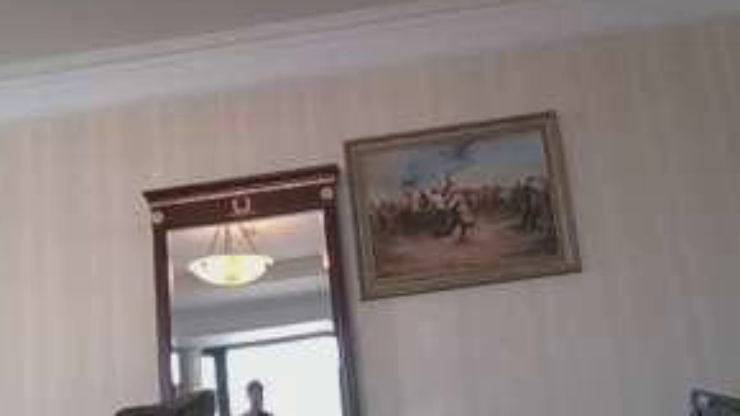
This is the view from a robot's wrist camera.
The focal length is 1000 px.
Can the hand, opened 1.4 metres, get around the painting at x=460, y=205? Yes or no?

Yes.

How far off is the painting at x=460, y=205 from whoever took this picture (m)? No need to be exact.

About 3.7 metres.

